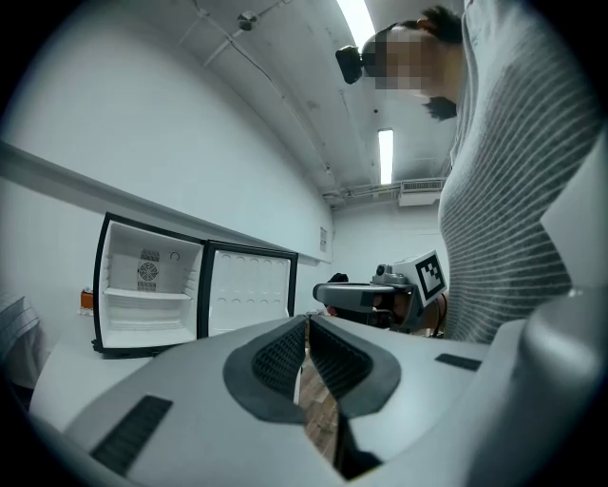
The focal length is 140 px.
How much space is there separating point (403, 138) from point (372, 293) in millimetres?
2951

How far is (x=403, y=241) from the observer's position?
118.22 inches

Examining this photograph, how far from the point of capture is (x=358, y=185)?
10.008 feet

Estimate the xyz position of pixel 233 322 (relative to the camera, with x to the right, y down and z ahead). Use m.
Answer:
(-0.300, 0.331, 0.528)

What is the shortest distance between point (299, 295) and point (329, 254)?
141.6cm

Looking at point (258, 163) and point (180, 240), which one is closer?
point (180, 240)

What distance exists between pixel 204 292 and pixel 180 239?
23.3 cm

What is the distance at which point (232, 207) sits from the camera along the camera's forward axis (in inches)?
51.36

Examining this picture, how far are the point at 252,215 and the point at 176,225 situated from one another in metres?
0.77

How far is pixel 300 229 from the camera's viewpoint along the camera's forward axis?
95.45 inches

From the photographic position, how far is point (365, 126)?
176.0 centimetres

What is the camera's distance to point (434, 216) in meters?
2.75

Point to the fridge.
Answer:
[153,284]

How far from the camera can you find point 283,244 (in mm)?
2013

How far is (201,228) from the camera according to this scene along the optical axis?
3.680 ft

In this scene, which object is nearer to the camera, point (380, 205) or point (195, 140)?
point (195, 140)

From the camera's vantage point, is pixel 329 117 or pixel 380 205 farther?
pixel 380 205

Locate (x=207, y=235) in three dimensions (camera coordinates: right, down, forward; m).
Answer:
(-0.886, -0.084, 1.173)
